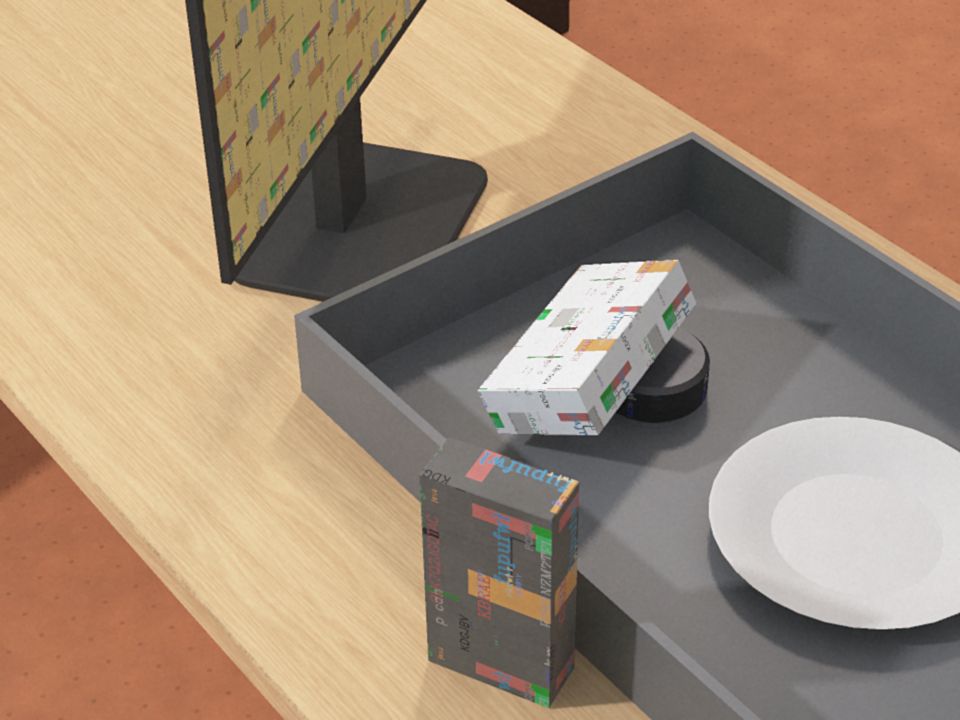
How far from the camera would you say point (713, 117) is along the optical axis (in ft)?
9.395

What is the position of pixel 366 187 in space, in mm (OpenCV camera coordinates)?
(-99, -151, 1657)

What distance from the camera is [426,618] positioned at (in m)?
1.227

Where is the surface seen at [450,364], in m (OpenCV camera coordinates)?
(-0.023, 0.004, 1.483)

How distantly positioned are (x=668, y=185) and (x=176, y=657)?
81.6 cm

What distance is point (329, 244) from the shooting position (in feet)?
5.229

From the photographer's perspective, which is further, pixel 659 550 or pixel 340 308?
pixel 340 308

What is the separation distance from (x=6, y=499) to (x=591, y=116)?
3.002ft

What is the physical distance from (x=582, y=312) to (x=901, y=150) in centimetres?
150.6

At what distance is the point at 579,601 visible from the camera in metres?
1.229

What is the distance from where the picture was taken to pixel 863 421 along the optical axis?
54.97 inches

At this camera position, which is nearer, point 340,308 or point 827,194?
point 340,308

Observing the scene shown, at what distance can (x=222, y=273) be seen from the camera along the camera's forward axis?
1357 millimetres

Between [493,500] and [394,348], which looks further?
[394,348]

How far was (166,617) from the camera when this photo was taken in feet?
6.900

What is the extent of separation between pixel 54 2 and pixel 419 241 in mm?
576

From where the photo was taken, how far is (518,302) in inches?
60.68

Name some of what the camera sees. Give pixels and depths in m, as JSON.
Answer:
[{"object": "plate", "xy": [844, 521], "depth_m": 1.339}]
